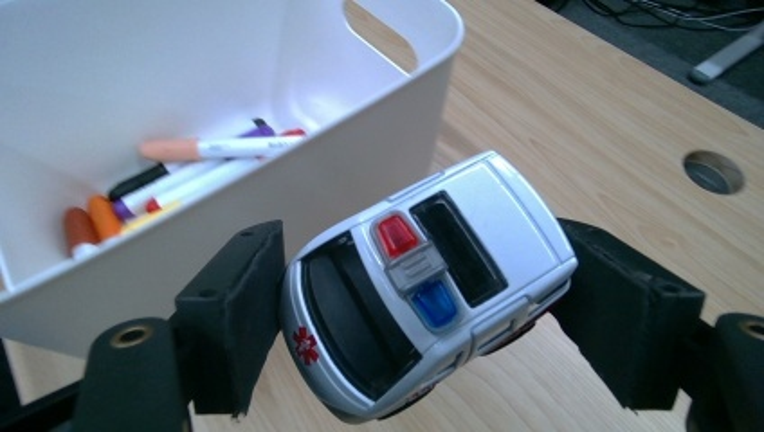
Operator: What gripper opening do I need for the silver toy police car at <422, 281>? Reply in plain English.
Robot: I'd estimate 0.037 m.
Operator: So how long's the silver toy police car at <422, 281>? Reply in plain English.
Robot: That's around 0.062 m.
